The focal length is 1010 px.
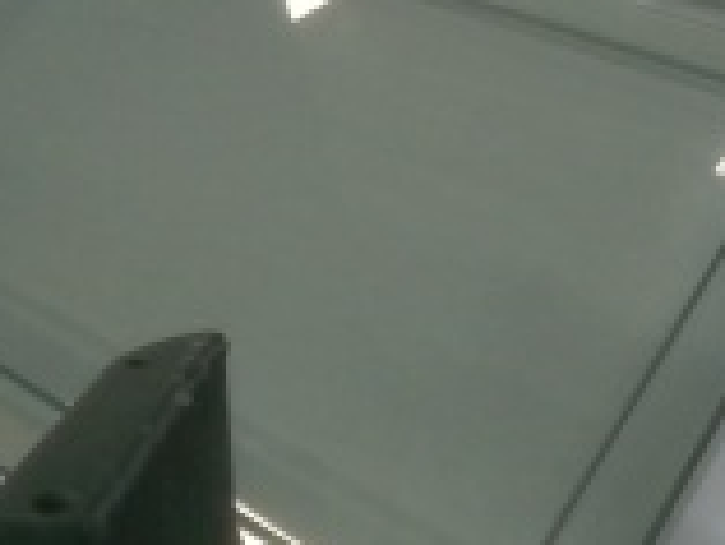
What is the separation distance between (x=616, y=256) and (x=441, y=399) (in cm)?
3.9

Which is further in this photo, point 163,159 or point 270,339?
point 163,159

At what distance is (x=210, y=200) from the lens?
20.2 cm

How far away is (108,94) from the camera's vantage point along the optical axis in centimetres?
22.4

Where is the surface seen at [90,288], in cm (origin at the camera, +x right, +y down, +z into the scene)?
(-5.3, 0.3, 20.0)

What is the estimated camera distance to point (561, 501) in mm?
154

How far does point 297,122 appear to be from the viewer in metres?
0.20

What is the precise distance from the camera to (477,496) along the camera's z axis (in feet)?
0.52

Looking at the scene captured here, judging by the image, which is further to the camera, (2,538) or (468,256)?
(468,256)

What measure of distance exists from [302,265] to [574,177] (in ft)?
0.17

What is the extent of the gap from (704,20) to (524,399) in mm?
81

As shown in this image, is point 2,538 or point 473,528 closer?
point 2,538

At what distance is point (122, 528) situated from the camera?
2.73 inches

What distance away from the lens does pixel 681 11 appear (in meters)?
0.19

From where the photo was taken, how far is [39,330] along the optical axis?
198 mm

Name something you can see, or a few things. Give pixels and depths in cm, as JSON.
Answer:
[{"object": "flat lid", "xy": [311, 214], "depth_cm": 19.4}]

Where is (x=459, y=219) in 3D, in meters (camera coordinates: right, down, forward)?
(0.018, -0.009, 0.184)

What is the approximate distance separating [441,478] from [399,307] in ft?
0.11
